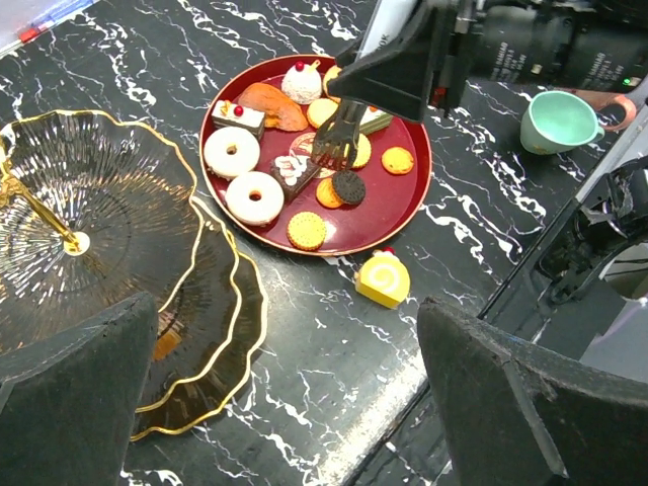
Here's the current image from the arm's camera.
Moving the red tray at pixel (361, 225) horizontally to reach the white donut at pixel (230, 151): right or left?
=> Left
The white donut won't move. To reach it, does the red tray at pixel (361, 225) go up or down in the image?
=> Up
